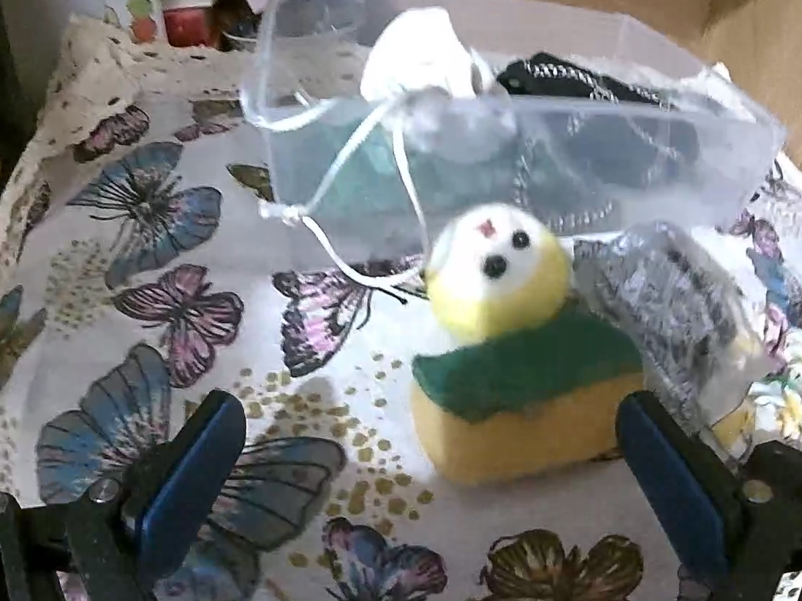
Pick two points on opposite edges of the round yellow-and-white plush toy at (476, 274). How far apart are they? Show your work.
Physical size ≈ 4.8 cm
Endpoints: (427, 288), (564, 251)
Size in pixels = sqrt((564 - 427)^2 + (288 - 251)^2) = 142 px
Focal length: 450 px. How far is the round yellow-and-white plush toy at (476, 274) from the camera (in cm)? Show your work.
Depth = focal length * physical size / size in pixels = 450 * 4.8 / 142 = 15.2 cm
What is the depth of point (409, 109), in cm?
12.7
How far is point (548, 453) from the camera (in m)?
0.11
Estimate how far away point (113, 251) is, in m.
0.17
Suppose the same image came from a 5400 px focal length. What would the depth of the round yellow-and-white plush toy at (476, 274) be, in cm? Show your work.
Depth = focal length * physical size / size in pixels = 5400 * 4.8 / 142 = 182.5 cm
